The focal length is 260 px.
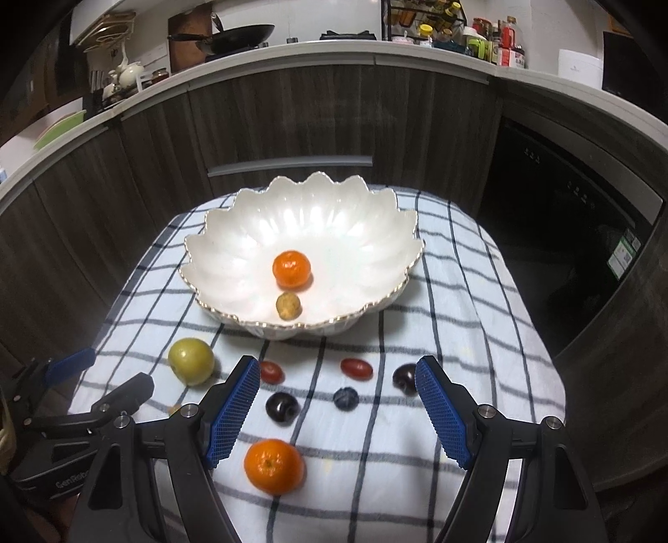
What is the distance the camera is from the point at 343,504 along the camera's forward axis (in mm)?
148

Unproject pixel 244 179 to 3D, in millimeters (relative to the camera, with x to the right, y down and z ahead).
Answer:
(-325, -382, 807)

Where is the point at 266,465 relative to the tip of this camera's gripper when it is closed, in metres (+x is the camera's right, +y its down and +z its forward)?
(-0.051, 0.088, 0.016)

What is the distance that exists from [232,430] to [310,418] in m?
0.143

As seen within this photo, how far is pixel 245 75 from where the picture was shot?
0.530 meters

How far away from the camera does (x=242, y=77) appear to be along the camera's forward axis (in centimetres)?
53.1

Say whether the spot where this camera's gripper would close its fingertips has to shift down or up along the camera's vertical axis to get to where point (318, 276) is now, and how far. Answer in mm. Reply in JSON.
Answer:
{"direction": "up", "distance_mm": 51}

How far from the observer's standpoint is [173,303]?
0.293 meters

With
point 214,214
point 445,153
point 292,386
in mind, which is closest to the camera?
point 292,386

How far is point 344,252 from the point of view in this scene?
1.116ft

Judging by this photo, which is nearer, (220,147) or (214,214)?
(214,214)

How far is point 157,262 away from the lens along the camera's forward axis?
346mm

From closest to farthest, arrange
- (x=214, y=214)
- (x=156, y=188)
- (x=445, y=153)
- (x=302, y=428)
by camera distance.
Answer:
1. (x=302, y=428)
2. (x=214, y=214)
3. (x=445, y=153)
4. (x=156, y=188)

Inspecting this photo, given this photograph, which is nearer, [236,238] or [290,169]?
[236,238]

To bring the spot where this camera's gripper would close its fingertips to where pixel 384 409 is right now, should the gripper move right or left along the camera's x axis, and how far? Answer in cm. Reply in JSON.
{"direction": "right", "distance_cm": 4.0}

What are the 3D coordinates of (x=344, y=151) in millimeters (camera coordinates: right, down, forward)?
(23, -433, 733)

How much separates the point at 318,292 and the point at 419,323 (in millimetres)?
118

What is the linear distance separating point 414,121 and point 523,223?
0.435 meters

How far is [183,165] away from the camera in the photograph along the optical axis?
745mm

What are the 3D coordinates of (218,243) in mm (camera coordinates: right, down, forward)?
(-162, -61, 320)

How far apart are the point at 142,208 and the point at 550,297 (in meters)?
1.457

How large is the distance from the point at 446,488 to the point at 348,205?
36.9 cm

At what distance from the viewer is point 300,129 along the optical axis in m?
0.678

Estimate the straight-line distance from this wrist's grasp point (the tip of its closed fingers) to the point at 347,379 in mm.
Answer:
110

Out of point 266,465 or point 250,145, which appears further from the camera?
point 250,145

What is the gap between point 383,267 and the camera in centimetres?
29.9

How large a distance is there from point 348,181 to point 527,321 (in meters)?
0.316
